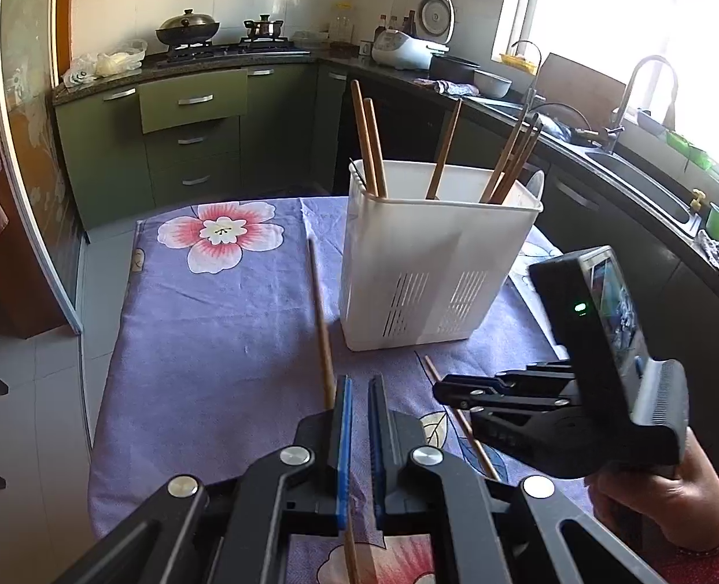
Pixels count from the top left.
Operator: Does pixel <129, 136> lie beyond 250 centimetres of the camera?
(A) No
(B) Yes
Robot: (A)
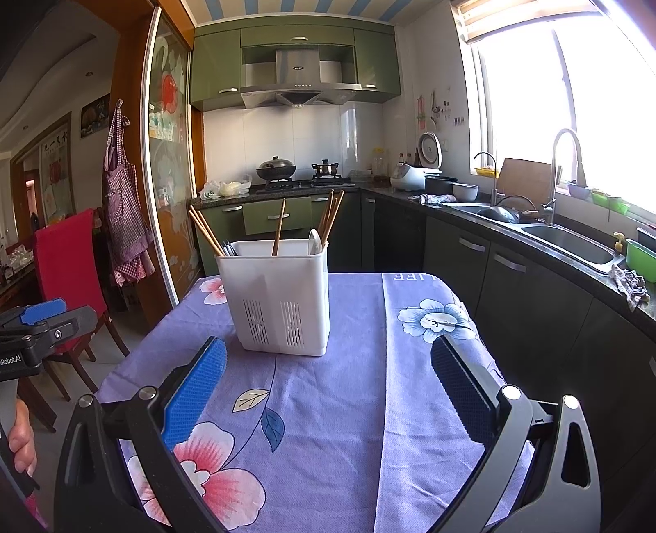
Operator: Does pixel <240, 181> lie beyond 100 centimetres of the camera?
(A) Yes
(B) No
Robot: (A)
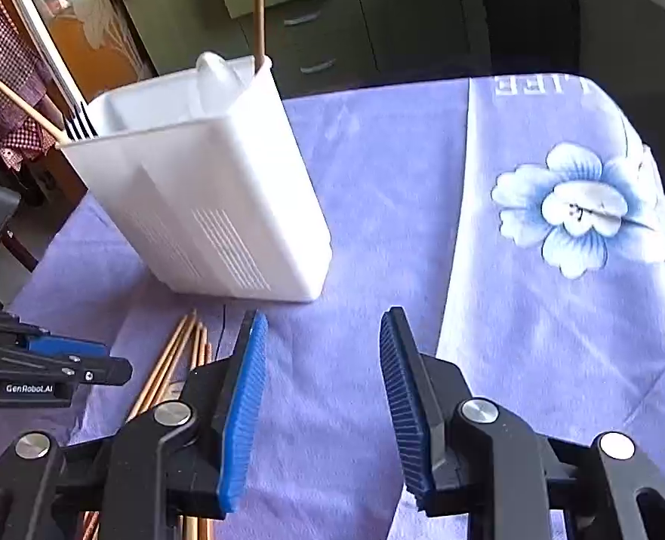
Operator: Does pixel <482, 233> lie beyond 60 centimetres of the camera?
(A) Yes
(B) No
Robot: (B)
